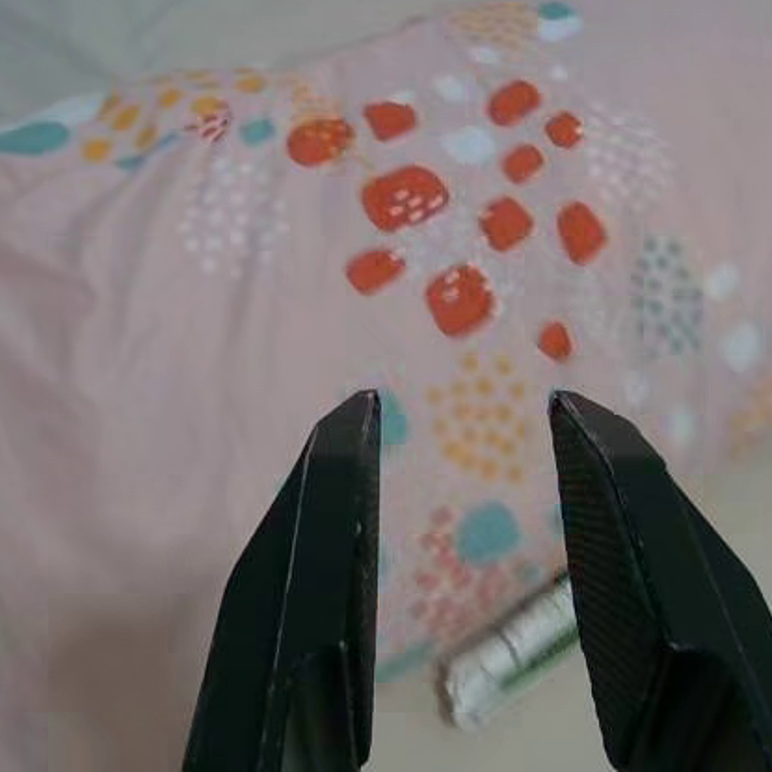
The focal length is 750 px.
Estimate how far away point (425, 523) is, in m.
0.331
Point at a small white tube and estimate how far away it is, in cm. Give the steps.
Position in the image: (512, 646)
Opposite edges: (495, 629), (531, 678)
Size in pixels = sqrt((531 - 495)^2 + (678 - 629)^2) = 61 px
Physical size ≈ 3.1 cm
Depth = focal length * physical size / size in pixels = 750 * 3.1 / 61 = 38.1 cm
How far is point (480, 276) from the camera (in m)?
0.367
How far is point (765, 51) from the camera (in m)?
0.489
